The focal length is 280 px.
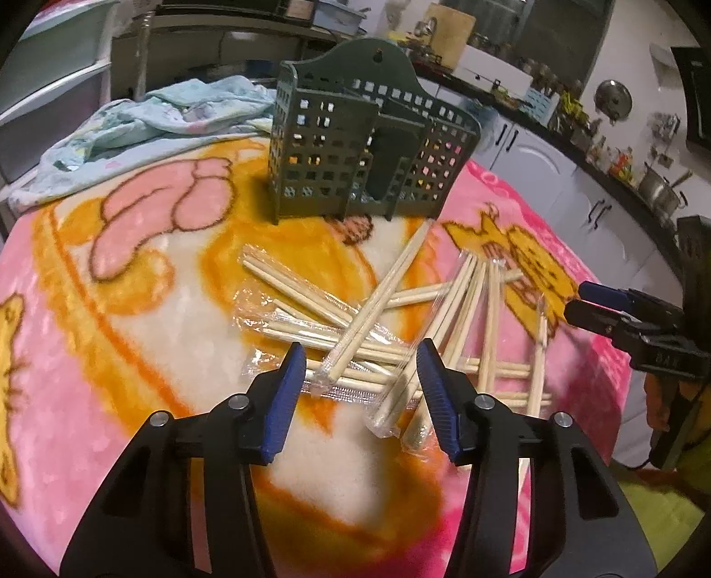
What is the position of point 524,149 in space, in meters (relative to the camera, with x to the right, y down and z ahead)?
(0.844, -0.693, 1.071)

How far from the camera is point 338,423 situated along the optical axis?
0.127 m

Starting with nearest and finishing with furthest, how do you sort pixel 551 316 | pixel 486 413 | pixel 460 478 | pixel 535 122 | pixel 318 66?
pixel 486 413, pixel 460 478, pixel 318 66, pixel 551 316, pixel 535 122

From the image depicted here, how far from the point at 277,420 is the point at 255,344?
7.3cm

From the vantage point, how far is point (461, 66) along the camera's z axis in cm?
129.5

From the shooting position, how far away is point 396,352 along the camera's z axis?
0.156 m

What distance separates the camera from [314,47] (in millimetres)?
1086

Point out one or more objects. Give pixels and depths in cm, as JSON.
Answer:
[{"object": "dark green perforated utensil holder", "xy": [358, 145], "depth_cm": 18.7}, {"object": "crumpled light blue cloth", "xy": [146, 118], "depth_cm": 22.7}, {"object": "cluttered dark counter", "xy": [569, 152], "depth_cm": 96.2}]

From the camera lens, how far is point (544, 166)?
107.2cm

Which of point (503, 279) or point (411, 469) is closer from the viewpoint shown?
point (411, 469)

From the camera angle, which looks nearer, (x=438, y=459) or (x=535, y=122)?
(x=438, y=459)

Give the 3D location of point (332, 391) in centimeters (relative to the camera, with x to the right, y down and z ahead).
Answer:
(-1.2, 5.3, 13.7)

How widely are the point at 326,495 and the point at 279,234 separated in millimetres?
175

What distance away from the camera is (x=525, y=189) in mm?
1202

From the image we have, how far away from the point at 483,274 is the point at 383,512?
205mm

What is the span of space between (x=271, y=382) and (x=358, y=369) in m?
0.068

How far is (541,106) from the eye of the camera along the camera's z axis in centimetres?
120.6

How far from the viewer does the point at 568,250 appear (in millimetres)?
396
